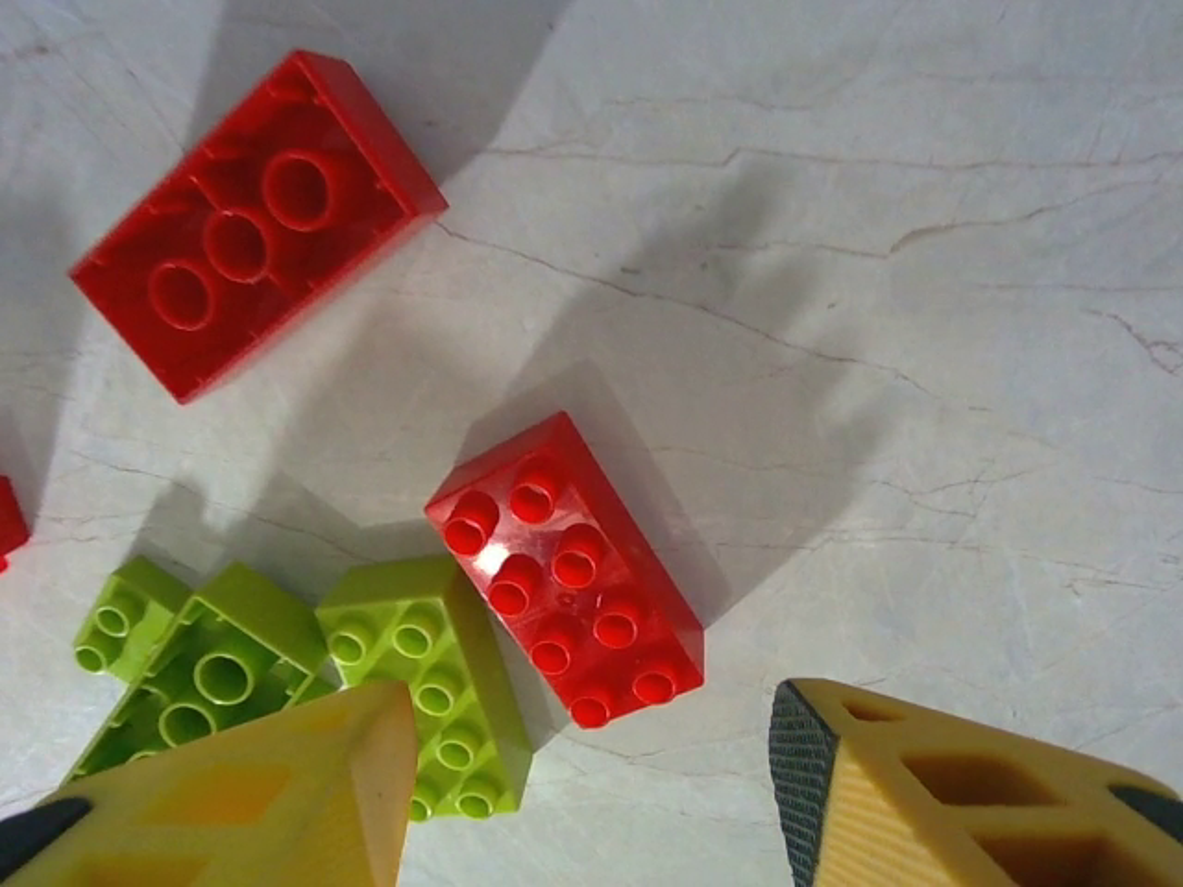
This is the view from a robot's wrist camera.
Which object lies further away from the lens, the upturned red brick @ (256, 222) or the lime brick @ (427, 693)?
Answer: The lime brick is the more distant one.
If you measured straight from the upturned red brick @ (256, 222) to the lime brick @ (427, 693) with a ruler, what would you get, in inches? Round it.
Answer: Somewhere around 4 in.
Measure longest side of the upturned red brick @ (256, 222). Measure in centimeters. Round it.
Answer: 7 cm.
